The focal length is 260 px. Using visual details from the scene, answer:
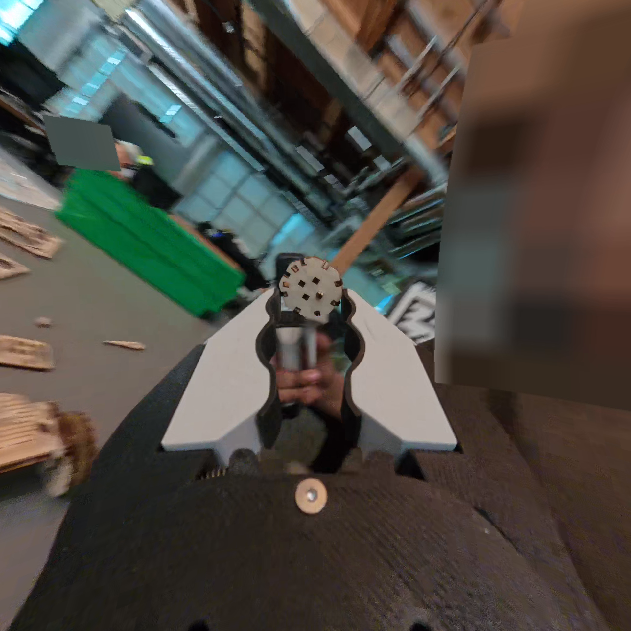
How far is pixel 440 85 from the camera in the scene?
2.61 m

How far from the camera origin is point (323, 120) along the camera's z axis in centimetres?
378.1

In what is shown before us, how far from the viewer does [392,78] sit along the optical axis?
2.80 m

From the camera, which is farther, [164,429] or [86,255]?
[86,255]

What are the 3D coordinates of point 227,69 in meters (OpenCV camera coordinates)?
(-1.281, -3.604, 3.873)

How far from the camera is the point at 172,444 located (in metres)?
0.06

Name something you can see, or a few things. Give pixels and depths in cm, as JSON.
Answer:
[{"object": "round wooden disc", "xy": [310, 287], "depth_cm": 14.0}]

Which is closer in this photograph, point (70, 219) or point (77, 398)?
point (77, 398)

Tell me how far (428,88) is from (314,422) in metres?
3.54

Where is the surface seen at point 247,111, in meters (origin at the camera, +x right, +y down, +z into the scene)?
(-1.113, -3.345, 4.342)

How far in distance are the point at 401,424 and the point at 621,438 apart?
223 mm

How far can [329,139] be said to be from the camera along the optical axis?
3966mm

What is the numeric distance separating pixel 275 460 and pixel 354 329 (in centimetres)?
22.8

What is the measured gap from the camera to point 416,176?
2.94m

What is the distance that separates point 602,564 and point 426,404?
187 mm

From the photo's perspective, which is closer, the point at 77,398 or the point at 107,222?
the point at 77,398

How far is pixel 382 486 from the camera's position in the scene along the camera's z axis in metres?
0.05

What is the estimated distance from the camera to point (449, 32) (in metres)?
2.22
